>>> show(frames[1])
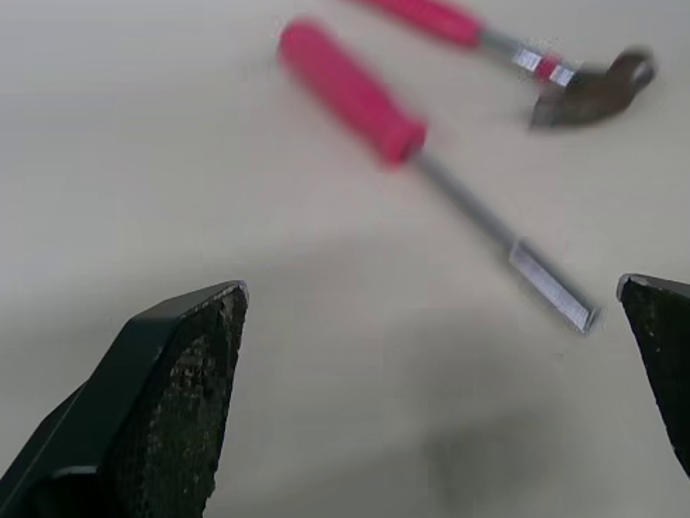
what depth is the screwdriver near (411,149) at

188 mm or so.

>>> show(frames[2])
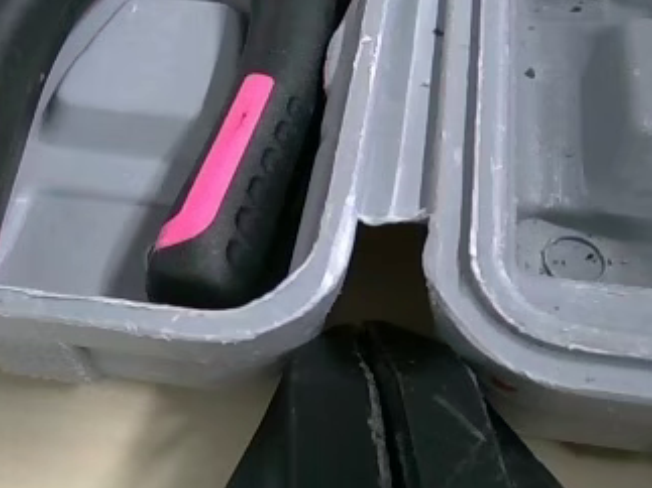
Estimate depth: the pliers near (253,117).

About 93 mm.

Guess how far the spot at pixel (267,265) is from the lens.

Around 88 mm.

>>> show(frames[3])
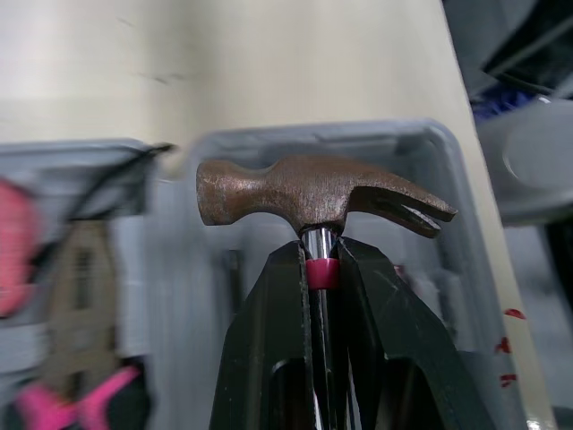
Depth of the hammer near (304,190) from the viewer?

Depth: 99 mm.

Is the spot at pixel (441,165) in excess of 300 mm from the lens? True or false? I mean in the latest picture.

false

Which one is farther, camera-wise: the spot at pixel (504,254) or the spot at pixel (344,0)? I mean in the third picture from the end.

That would be the spot at pixel (344,0).

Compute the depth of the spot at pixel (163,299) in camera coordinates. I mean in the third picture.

Estimated at 131 mm.

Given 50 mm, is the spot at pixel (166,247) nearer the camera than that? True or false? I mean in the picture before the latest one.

false

